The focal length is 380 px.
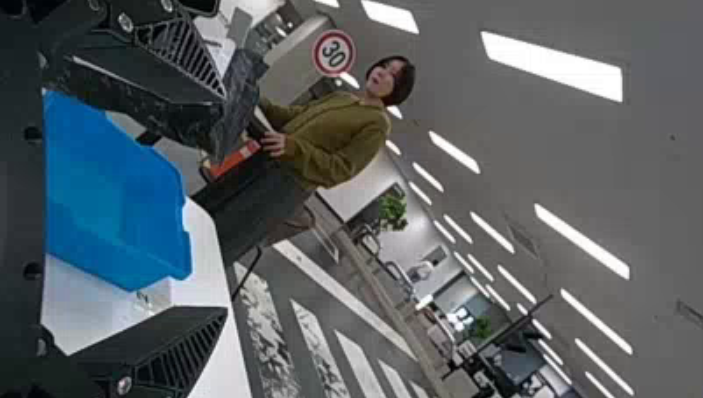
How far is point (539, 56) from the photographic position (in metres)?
2.713

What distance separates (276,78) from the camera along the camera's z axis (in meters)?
6.664

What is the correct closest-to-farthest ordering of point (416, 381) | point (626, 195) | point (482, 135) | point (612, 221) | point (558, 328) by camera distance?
point (626, 195) < point (612, 221) < point (482, 135) < point (416, 381) < point (558, 328)

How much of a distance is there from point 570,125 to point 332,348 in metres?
2.805

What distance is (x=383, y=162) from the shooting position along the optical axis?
362.88 inches

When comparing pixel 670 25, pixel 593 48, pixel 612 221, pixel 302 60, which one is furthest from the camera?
pixel 302 60

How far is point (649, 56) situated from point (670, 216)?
53.16 inches

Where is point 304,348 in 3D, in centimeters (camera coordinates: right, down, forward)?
(-36.0, 114.3, 291.4)

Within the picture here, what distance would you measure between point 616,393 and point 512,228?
14.677ft

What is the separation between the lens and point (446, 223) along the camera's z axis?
904.9cm

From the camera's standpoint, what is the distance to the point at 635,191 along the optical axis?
113.11 inches

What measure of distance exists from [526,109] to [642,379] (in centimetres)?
498.1

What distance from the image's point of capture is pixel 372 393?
11.428 feet

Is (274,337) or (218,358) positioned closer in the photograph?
(218,358)

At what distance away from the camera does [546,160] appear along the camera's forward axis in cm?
375.6

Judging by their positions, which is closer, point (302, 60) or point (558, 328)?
point (302, 60)

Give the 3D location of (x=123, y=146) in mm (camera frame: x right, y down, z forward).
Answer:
(-400, -93, 679)

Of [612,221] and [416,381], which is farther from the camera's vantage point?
[416,381]

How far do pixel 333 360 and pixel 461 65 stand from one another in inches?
125.29

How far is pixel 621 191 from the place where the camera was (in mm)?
3017

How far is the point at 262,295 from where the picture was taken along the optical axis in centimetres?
295.8

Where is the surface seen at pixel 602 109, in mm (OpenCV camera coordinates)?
(1770, -632, 2614)

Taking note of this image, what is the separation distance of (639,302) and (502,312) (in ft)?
16.856
